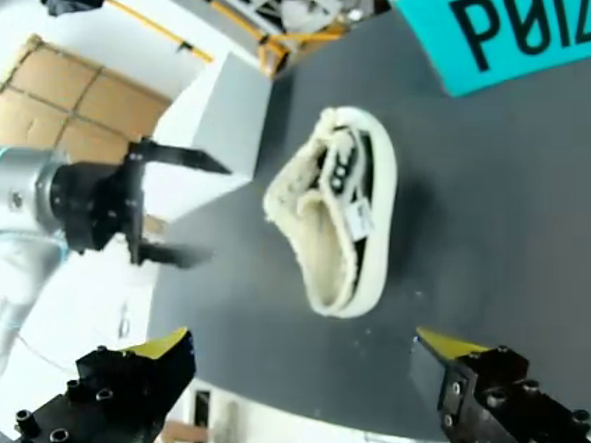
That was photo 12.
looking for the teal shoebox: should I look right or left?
right
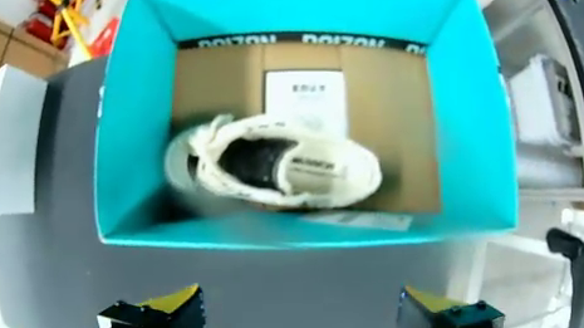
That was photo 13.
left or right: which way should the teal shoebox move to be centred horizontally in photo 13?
right
